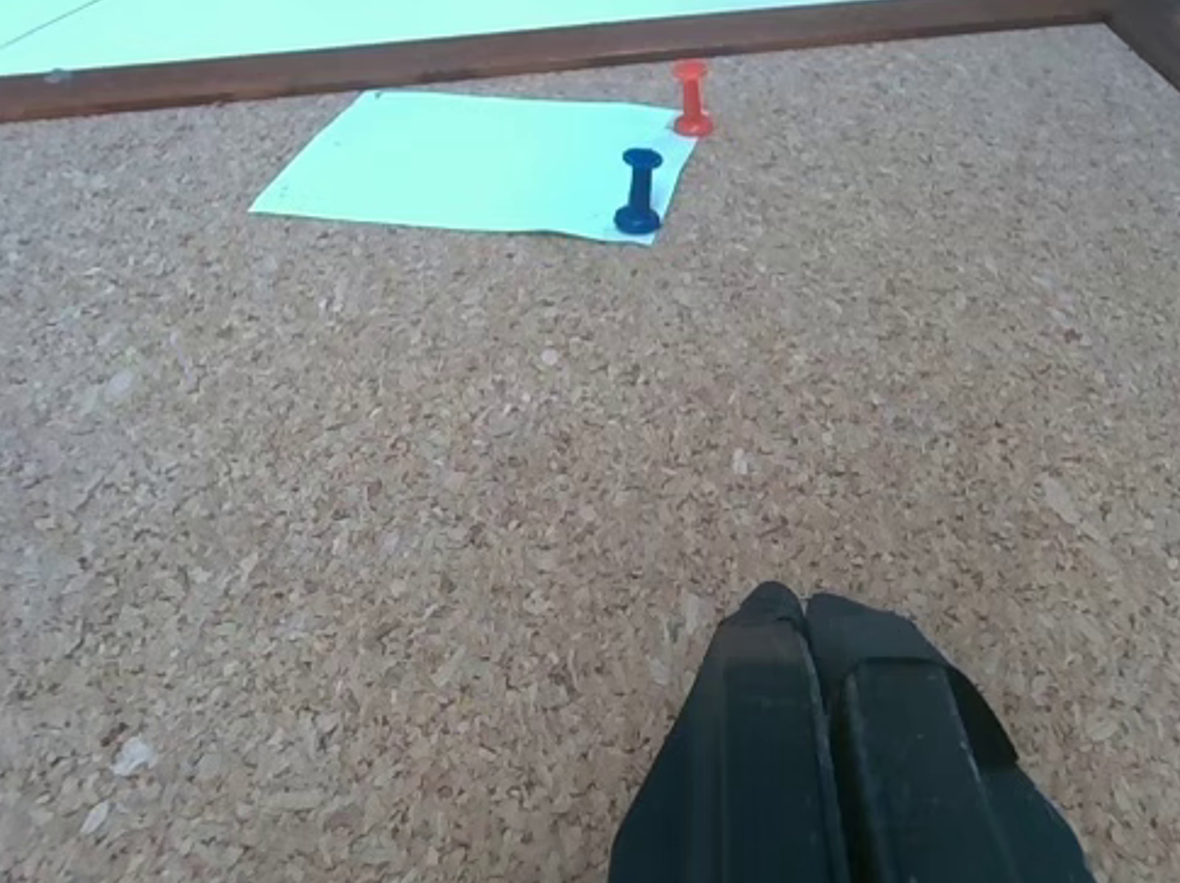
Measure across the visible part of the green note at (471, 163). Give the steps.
Real span ≈ 7.5 cm
Edge pixels: (303, 153), (677, 177)
Span in pixels = sqrt((677 - 303)^2 + (177 - 153)^2) = 375 px
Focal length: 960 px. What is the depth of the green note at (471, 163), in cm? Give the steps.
Distance from the camera = focal length * real span / span in pixels = 960 * 7.5 / 375 = 19.2 cm
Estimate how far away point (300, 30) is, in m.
0.26
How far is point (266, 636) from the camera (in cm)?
11.1
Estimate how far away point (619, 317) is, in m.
0.15
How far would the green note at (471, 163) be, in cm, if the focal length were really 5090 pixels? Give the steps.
Distance from the camera = focal length * real span / span in pixels = 5090 * 7.5 / 375 = 101.8 cm
